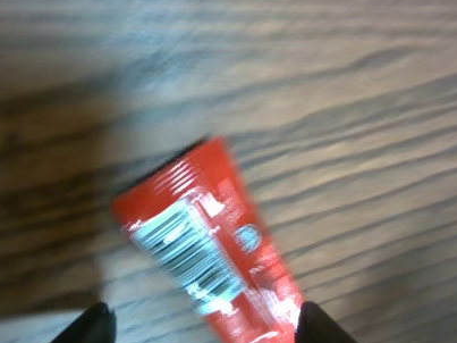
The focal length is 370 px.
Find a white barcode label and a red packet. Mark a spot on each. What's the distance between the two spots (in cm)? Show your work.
White barcode label: at (172, 236), depth ≈ 10.4 cm
Red packet: at (188, 217), depth ≈ 10.4 cm
Offset across the image ≈ 0.7 cm
Depth offset = 10.4 − 10.4 = 0.0 cm
Straight-line distance = √(offset across the image² + depth offset²) = √(0.7² + 0.0²) = 0.7 cm
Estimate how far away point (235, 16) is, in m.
0.099
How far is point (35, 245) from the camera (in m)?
0.095
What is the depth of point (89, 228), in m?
0.098
